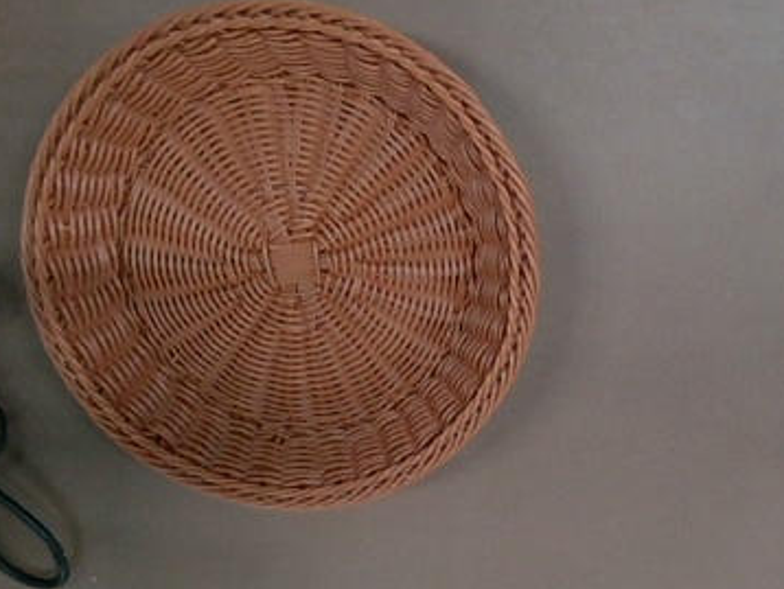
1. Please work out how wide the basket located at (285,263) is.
About 0.287 meters.
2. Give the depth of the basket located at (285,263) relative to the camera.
About 0.519 meters.
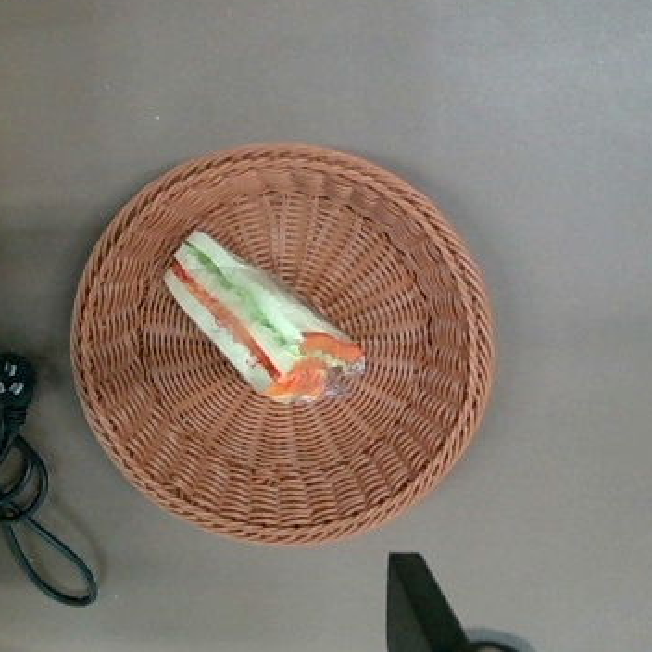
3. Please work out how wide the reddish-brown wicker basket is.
About 0.289 meters.
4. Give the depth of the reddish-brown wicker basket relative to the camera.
About 0.559 meters.
